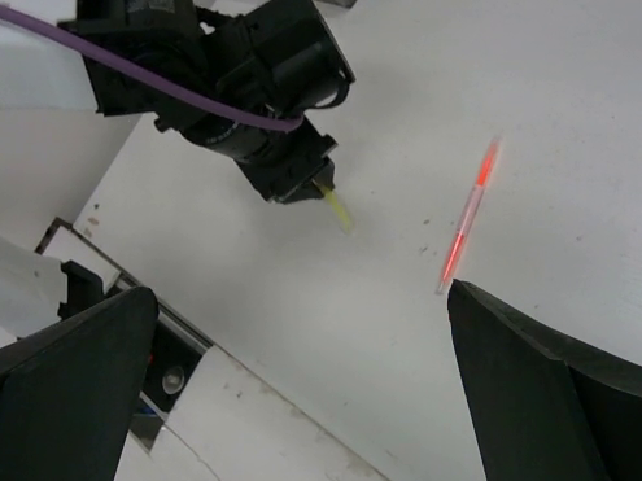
**Question:** How far does pixel column 236, row 125 sit from pixel column 391, row 195 (cm)? Format: JSON
**Answer:** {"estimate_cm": 21.4}

**Question:** What's the distance from my viewpoint to pixel column 391, row 195 (cm)? Format: JSON
**Answer:** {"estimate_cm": 50.5}

**Question:** From the camera, how far is pixel column 440, row 231 (cm)? Format: JSON
**Answer:** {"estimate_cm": 46.4}

**Question:** Taking 70 centimetres as the threshold, is pixel column 437, row 337 beyond it from the camera? Format: JSON
**Answer:** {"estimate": false}

**Question:** What's the distance to pixel column 236, row 125 from the camera position (cm)? Format: JSON
**Answer:** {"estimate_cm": 33.3}

**Question:** From where this photo was taken, how far away is pixel column 100, row 188 (cm)? Format: JSON
**Answer:** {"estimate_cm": 77.6}

**Question:** How far back from the lens is pixel column 36, row 320 (cm)? Format: JSON
**Answer:** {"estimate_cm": 45.2}

**Question:** Estimate the camera's range to pixel column 527, row 7. Give it in cm. Format: JSON
**Answer:** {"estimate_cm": 50.7}

